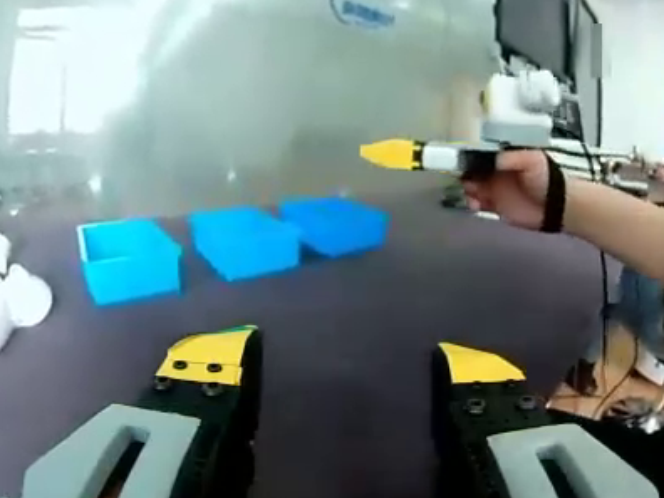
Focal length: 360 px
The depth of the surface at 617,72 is 230.9 centimetres.
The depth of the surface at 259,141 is 78.0 centimetres.
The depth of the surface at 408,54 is 96.7 centimetres.
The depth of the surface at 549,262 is 49.1 centimetres.
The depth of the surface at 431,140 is 113.9 centimetres.
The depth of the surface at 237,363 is 8.7 centimetres.
